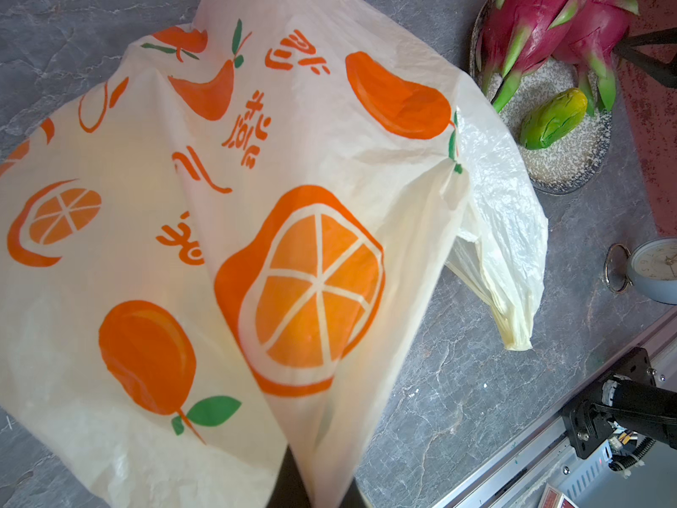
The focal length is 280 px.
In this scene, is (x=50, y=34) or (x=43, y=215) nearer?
(x=43, y=215)

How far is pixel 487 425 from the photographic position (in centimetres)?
36.9

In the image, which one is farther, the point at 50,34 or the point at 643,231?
the point at 643,231

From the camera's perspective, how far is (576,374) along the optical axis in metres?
0.44

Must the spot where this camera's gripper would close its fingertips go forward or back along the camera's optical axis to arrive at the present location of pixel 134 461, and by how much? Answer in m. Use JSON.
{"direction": "forward", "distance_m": 0.035}

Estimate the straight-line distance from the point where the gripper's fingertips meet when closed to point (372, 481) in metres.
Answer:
0.27

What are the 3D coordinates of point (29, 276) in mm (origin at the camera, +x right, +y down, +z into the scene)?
(-155, 11, 129)

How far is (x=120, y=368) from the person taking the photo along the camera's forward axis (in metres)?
0.13

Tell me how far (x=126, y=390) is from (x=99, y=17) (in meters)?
0.28

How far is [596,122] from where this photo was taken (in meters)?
0.46

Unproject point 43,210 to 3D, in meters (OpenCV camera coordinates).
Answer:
(-0.156, -0.022, 0.137)

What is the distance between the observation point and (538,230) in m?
0.20

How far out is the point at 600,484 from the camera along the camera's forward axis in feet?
1.46

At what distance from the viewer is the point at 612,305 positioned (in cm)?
48.4

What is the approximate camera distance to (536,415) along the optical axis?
0.41 metres

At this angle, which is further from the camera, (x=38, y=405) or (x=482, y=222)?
(x=482, y=222)

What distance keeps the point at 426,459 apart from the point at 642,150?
667 mm

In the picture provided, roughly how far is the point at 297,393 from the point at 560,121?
434 millimetres

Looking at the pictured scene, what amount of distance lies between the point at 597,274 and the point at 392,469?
41.7 centimetres

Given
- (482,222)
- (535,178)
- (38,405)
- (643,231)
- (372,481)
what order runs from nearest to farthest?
1. (38,405)
2. (482,222)
3. (372,481)
4. (535,178)
5. (643,231)

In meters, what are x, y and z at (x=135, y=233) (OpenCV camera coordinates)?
(-0.108, -0.010, 0.142)

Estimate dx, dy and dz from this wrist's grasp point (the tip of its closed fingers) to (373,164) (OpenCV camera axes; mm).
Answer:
(21, -82, 15)

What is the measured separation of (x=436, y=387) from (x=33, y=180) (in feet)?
1.27

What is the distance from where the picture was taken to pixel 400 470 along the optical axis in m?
0.32

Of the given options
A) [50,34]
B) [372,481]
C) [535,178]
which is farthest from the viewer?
[535,178]

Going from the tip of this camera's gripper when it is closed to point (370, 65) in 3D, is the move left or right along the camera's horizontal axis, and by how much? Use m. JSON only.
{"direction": "right", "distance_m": 0.023}

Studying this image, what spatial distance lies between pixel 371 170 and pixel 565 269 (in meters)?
0.46
